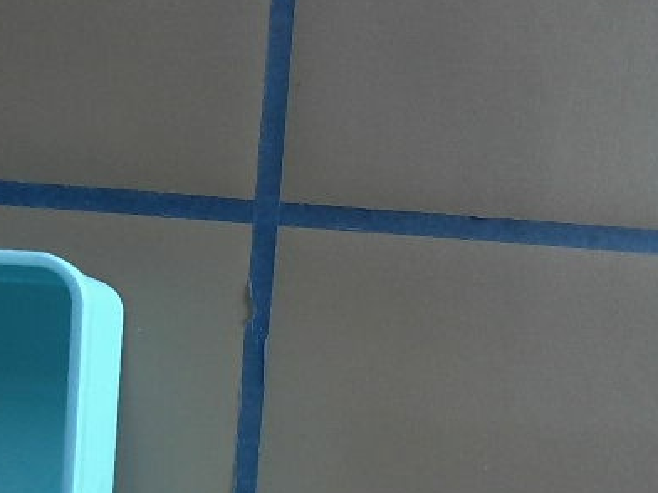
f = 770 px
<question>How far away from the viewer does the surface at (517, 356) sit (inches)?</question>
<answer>13</answer>
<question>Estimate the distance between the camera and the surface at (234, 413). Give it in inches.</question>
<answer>13</answer>
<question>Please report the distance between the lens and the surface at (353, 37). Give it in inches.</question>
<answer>13</answer>
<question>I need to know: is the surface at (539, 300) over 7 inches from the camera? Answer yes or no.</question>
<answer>Yes.</answer>
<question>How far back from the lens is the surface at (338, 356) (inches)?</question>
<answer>13</answer>
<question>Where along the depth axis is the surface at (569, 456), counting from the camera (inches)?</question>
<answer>13</answer>
